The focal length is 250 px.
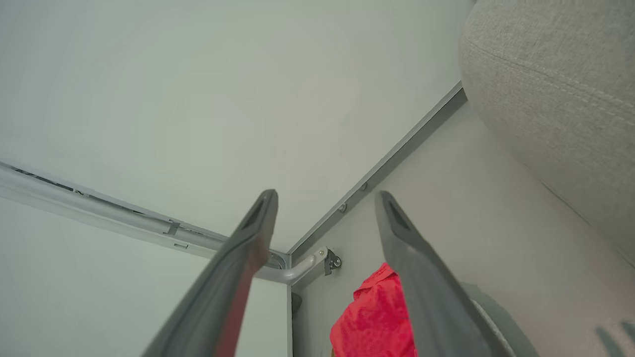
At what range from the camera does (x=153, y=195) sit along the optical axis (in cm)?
71.1

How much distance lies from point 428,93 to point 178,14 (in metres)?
0.572

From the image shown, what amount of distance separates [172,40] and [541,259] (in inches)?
30.57

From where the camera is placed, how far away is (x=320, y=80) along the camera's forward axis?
564mm

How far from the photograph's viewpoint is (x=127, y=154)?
611mm

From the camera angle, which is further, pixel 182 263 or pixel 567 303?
pixel 182 263

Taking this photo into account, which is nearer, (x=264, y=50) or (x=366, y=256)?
(x=264, y=50)

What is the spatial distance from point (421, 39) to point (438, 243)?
1.492 feet

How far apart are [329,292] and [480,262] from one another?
1.513 feet

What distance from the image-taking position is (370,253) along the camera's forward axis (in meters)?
0.707

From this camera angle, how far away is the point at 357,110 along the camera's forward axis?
618 millimetres

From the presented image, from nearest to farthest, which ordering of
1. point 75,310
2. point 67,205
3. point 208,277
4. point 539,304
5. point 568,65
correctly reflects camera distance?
point 208,277
point 568,65
point 539,304
point 75,310
point 67,205

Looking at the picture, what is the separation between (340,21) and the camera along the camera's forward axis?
49.4 cm

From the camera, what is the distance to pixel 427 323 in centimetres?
6.2

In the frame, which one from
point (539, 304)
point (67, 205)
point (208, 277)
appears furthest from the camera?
point (67, 205)

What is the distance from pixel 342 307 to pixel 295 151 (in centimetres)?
46.8

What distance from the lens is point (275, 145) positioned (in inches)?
25.82

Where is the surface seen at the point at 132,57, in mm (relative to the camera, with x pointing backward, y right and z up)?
(-478, -373, 245)

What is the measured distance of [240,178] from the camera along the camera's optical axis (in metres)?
0.711

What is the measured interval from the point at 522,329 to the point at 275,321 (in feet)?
1.966

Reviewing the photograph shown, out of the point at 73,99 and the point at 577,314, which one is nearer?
the point at 577,314

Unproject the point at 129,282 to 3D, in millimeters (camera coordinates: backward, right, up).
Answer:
(-570, -448, -248)

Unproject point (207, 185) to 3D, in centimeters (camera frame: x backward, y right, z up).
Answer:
(-71.4, -32.1, -2.1)
